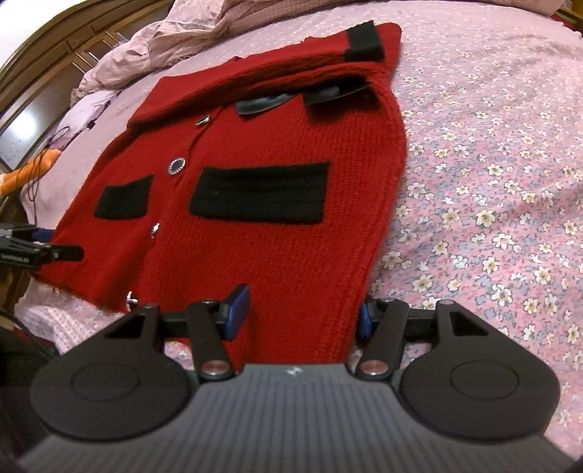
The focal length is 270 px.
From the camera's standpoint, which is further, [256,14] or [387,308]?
[256,14]

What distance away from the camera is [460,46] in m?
0.255

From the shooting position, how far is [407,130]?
0.632 ft

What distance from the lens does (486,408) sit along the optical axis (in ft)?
0.114

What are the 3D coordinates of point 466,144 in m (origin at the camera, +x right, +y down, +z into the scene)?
(0.127, -0.059, 0.165)

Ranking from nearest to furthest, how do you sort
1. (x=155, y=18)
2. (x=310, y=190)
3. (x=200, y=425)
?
(x=200, y=425) < (x=310, y=190) < (x=155, y=18)

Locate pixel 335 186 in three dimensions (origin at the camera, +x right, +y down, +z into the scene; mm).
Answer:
(27, -26, 182)

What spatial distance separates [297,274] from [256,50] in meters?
0.507

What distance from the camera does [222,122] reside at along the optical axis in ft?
0.912

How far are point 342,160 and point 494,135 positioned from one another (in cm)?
12.7

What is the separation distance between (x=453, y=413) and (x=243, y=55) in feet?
1.997

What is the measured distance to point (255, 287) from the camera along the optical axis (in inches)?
6.57

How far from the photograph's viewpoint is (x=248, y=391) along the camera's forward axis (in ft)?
0.158

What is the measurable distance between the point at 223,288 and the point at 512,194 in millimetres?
204

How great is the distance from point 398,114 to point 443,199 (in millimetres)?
71

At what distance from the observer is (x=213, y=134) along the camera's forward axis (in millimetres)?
267

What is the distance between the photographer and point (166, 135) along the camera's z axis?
0.315m

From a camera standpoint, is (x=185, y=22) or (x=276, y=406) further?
(x=185, y=22)

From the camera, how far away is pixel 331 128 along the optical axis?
21.0 centimetres

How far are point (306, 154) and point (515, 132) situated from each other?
0.176 m

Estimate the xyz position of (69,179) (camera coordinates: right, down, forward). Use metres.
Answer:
(-0.487, -0.095, 0.428)

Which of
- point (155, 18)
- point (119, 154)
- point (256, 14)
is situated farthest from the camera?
point (155, 18)

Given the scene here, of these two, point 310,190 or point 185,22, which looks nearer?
point 310,190
